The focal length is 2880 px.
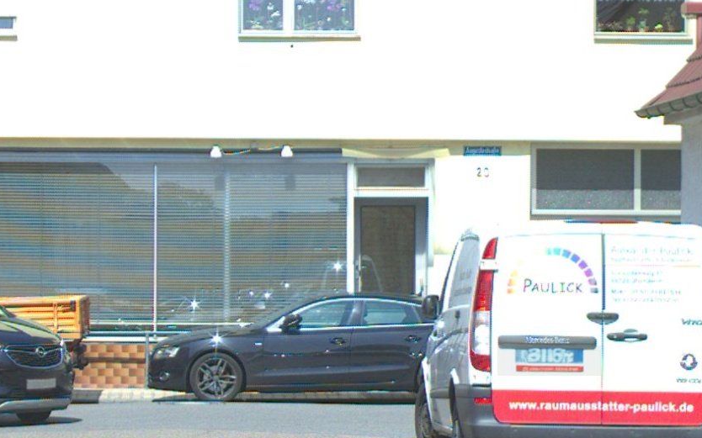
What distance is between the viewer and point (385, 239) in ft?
128

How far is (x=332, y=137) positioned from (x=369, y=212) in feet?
3.70

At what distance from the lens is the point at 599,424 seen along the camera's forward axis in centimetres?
1946

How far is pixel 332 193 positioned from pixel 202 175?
1917mm

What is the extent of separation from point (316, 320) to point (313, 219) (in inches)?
284

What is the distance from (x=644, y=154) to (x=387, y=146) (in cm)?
348

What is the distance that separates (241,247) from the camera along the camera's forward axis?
38.5 metres

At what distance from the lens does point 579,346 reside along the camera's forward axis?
19440 millimetres

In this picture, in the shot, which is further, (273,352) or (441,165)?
(441,165)

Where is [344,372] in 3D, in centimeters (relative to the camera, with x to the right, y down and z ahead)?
(-8, 187, 3552)

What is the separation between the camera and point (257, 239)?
126 feet

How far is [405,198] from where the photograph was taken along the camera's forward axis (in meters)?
39.0

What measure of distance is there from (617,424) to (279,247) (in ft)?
63.3

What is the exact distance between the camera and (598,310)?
64.0ft

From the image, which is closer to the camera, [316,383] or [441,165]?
[316,383]

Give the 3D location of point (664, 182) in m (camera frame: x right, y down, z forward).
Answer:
(4.20, -0.48, 38.85)

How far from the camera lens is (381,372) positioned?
35429 mm

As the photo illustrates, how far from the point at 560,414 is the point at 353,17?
23504 millimetres

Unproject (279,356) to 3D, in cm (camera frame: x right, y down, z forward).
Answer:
(-87, 168, 3539)

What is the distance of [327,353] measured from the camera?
1394 inches
